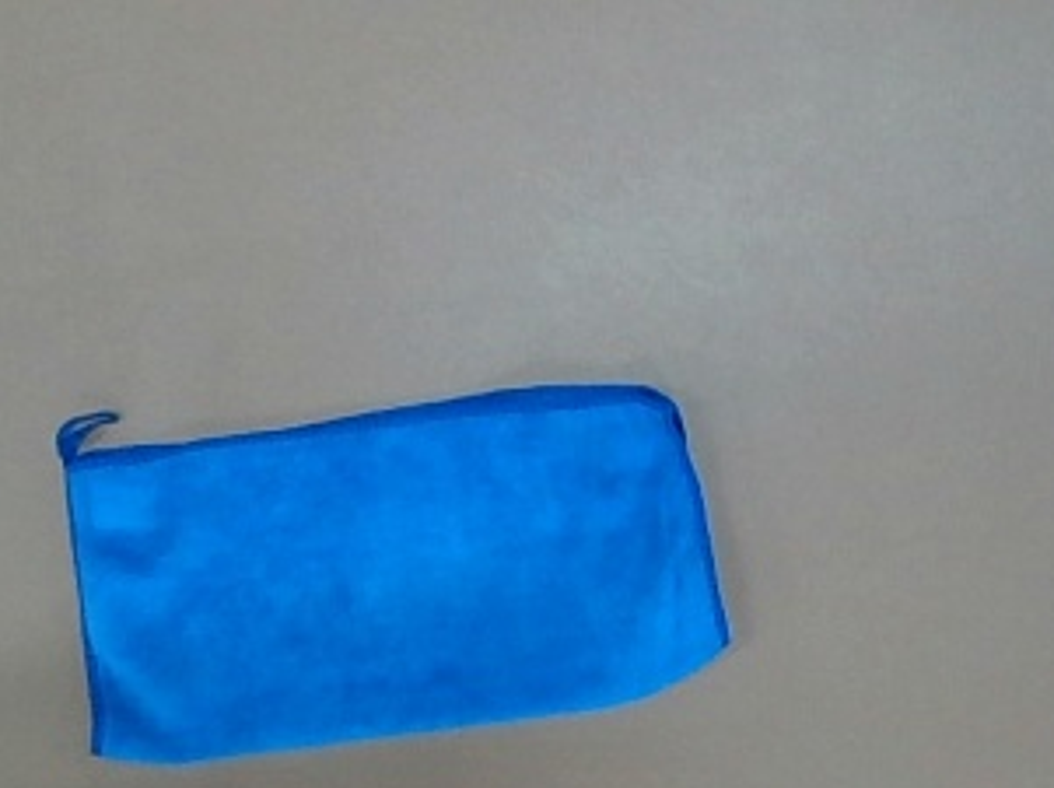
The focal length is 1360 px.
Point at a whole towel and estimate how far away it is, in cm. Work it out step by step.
Position in the image: (470, 562)
Opposite edges: (82, 595), (704, 521)
Apparent size = √((704 - 82)² + (595 - 521)²) = 626 px
True size ≈ 28.5 cm
Distance from the camera = focal length × true size / apparent size = 1360 × 28.5 / 626 = 61.9 cm
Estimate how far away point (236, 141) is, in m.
0.636
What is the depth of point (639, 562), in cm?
61.5
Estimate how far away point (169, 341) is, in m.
0.636
